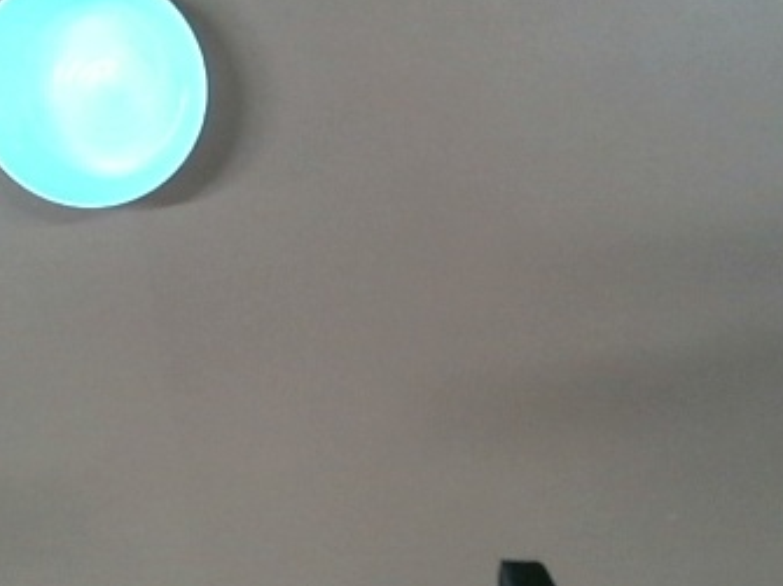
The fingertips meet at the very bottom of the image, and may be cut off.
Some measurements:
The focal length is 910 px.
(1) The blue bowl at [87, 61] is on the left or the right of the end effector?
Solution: left
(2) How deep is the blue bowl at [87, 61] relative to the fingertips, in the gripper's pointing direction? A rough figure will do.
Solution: 34 centimetres
